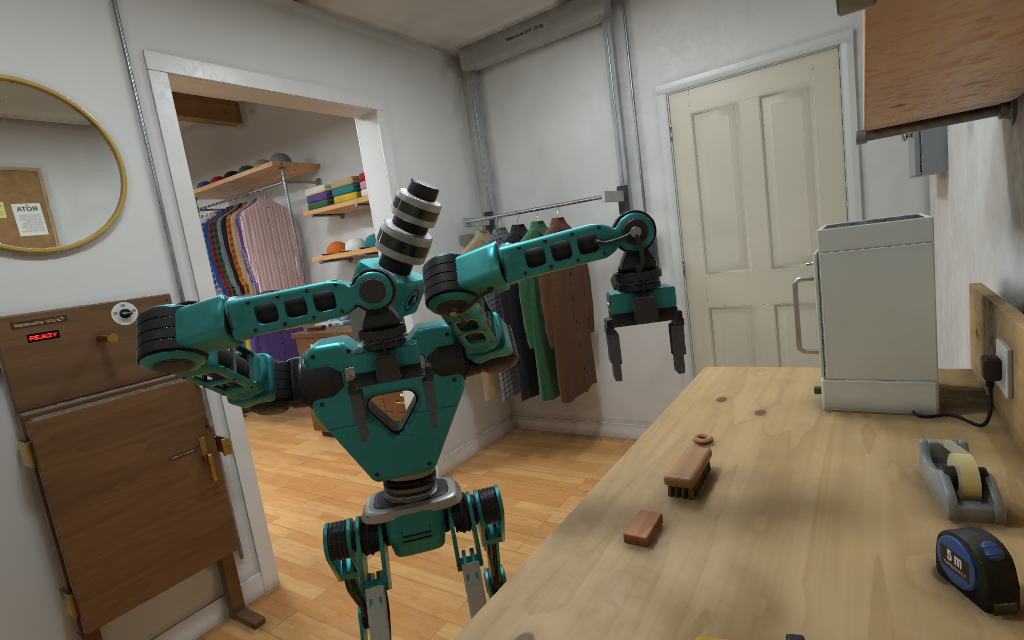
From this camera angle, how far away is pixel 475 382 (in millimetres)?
3523

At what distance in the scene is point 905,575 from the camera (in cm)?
59.6

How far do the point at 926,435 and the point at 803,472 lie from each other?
0.266 meters

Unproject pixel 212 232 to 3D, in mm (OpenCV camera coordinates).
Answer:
(-2597, -759, 4561)

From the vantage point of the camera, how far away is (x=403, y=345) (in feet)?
2.520

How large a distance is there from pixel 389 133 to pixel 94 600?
7.953ft

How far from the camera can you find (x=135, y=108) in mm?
1934

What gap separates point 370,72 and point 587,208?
4.746 feet

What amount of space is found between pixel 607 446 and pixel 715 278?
121.1 cm

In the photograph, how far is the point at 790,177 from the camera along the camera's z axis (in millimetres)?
2606

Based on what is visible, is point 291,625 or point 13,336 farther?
point 291,625

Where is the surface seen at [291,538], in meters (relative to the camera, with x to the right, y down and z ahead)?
(-1.131, 1.121, 2.699)

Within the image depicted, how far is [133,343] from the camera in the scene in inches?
73.31

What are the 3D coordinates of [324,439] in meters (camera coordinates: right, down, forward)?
(-1.509, 0.962, 4.234)

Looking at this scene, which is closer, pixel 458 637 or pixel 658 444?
pixel 458 637

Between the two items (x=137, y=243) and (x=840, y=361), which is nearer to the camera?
(x=840, y=361)

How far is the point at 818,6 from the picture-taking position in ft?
7.907

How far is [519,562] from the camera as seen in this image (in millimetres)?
2215

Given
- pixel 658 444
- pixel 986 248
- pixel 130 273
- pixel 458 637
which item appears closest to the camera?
pixel 458 637

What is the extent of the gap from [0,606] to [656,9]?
3614 millimetres

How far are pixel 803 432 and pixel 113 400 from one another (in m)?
2.010

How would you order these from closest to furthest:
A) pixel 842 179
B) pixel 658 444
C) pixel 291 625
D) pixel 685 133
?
pixel 658 444 < pixel 291 625 < pixel 842 179 < pixel 685 133

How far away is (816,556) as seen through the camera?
0.650 m
